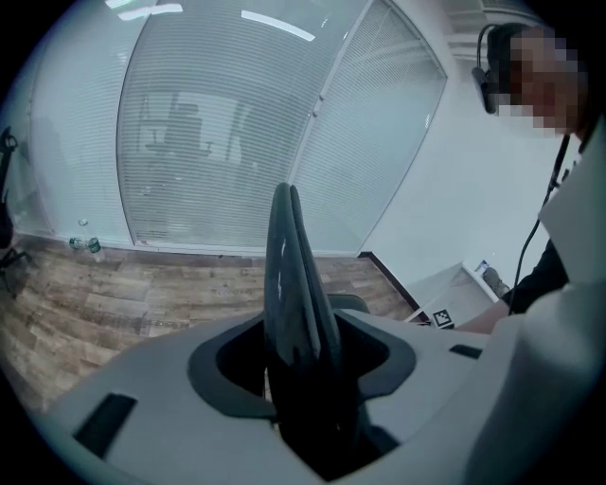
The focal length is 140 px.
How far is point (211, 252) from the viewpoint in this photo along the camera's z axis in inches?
42.20

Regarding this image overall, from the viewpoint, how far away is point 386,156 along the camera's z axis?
3.384 ft

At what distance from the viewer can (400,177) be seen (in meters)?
1.236

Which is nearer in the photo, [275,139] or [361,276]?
[275,139]

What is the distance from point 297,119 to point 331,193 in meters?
0.593

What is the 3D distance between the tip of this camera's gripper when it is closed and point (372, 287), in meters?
1.534

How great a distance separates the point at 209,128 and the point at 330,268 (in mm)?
1465

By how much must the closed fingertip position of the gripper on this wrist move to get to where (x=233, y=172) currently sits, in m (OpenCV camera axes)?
(-0.428, -0.483, 0.673)

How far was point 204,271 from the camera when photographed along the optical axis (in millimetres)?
932

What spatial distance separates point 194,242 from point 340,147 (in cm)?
130.3

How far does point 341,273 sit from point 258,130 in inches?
54.13

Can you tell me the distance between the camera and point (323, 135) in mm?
794

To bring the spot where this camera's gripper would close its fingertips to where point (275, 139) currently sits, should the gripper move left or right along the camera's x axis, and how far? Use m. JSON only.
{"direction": "left", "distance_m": 0.167}

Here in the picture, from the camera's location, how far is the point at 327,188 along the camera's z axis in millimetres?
1060

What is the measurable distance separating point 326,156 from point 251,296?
1.080 metres

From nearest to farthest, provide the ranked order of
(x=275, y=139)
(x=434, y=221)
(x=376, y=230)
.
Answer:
(x=275, y=139) < (x=434, y=221) < (x=376, y=230)

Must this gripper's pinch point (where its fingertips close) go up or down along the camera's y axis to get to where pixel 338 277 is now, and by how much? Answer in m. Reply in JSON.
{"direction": "down", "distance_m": 0.284}

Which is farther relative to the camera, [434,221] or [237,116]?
[434,221]

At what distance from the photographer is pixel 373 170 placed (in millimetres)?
1082

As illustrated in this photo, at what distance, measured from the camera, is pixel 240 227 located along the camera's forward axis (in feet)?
3.429

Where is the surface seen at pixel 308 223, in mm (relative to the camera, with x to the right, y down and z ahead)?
(54, -168, 1219)

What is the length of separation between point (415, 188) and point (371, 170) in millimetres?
605

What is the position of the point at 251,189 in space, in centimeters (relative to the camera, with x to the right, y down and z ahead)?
(-33.4, -35.0, 89.0)

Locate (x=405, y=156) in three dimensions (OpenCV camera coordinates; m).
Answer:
(1.006, -0.834, 1.089)

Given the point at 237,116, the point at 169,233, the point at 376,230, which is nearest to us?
the point at 237,116

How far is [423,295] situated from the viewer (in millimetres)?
1230

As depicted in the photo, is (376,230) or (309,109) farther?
(376,230)
